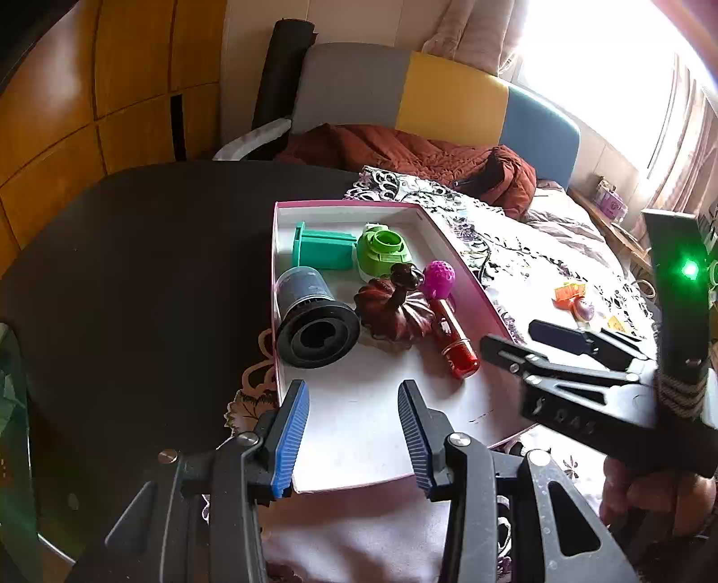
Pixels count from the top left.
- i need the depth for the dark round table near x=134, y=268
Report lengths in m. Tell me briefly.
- 0.247 metres, roughly.
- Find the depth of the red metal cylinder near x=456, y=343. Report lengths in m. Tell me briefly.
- The red metal cylinder near x=456, y=343 sits about 0.206 metres away.
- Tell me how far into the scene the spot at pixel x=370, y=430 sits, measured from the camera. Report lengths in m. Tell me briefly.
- Its depth is about 0.175 metres.
